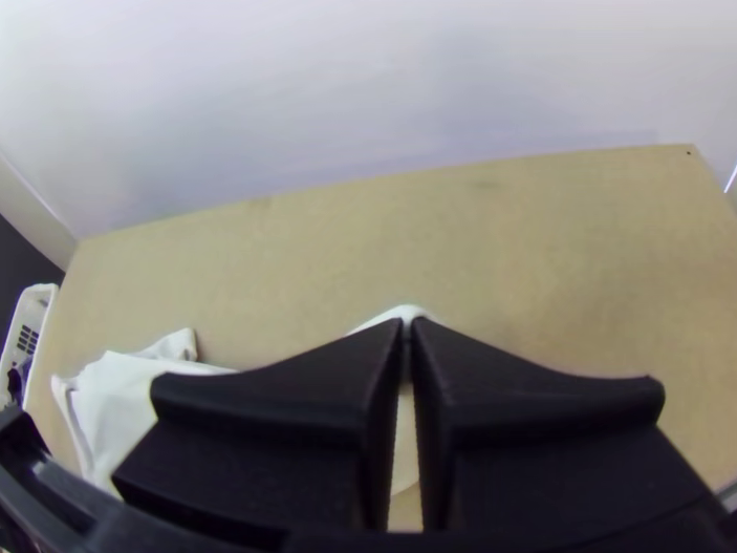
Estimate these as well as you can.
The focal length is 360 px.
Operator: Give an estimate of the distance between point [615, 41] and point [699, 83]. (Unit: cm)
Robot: about 19.4cm
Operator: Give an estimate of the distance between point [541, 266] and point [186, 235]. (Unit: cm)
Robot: about 50.1cm
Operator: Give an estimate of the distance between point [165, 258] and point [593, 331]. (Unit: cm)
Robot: about 57.7cm
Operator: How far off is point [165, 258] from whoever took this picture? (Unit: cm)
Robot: about 50.9cm
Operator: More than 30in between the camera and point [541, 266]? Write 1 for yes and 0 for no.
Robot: 0
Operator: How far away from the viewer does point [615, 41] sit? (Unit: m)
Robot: about 0.319m
